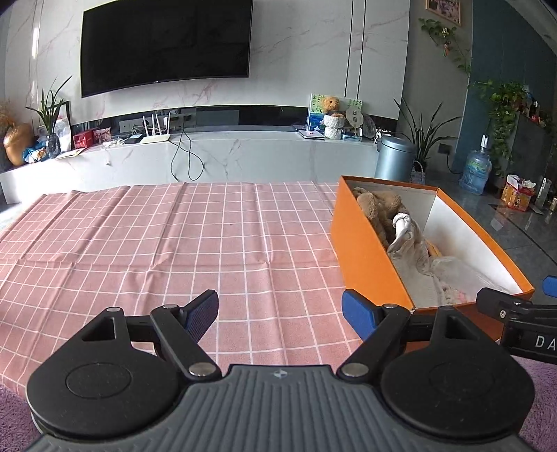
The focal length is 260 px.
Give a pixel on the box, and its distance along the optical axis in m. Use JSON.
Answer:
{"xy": [366, 251], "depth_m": 0.294}

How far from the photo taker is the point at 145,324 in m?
0.08

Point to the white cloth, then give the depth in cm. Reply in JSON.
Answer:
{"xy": [407, 229], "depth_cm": 28.6}

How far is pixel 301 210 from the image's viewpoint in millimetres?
552

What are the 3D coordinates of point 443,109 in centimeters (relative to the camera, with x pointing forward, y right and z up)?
(174.0, 141.5, 106.8)

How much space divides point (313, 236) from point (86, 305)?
39.9 centimetres

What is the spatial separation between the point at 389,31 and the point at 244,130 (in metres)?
1.34

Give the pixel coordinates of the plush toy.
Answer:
(379,204)

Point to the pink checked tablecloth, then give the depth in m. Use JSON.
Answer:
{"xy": [156, 243], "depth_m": 0.424}

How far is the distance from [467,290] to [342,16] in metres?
1.86

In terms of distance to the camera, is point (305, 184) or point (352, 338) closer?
point (352, 338)

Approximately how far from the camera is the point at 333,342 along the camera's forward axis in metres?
0.29

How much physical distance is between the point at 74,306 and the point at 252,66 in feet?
5.48

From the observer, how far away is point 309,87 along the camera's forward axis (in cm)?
157.4

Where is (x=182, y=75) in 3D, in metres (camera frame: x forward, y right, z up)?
(1.322, -0.608, 0.974)

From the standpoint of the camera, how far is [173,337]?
7.3cm

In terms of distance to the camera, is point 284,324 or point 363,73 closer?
point 284,324

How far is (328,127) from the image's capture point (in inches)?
64.30

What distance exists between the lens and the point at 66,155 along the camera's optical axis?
1286 millimetres

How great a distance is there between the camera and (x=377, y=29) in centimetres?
134.7

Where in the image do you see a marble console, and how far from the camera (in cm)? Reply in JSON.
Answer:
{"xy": [209, 153], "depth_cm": 149.2}

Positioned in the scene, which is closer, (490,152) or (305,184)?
(305,184)
